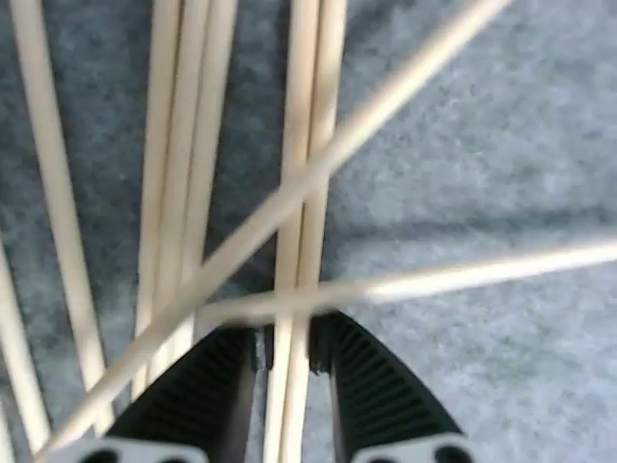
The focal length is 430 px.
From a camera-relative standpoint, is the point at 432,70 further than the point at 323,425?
No

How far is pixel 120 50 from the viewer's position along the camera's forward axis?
0.337 feet

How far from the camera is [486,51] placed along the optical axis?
0.106 m

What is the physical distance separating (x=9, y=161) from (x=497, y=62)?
0.124 m

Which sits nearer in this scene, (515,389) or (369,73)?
(369,73)

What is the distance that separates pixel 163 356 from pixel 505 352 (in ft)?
0.323

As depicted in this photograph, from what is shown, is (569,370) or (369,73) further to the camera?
(569,370)

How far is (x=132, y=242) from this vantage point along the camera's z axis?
0.380 ft

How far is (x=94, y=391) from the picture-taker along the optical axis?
0.395ft

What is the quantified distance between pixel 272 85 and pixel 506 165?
6.4 cm

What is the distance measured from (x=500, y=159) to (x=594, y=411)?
0.089 m

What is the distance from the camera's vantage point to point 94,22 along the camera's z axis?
101 mm

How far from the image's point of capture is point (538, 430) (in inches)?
5.45

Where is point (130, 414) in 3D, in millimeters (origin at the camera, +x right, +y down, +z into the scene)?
(-35, 34, 81)

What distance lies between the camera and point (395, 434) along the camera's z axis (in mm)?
82

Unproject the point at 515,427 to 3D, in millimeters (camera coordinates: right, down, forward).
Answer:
(61, 62, 138)

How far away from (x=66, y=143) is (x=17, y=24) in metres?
0.029

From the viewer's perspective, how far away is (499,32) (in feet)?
0.343

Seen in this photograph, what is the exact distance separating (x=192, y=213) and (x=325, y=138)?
0.039m

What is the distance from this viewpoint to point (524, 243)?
0.396 feet

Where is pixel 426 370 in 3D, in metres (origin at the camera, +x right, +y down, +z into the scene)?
(0.032, 0.042, 0.131)
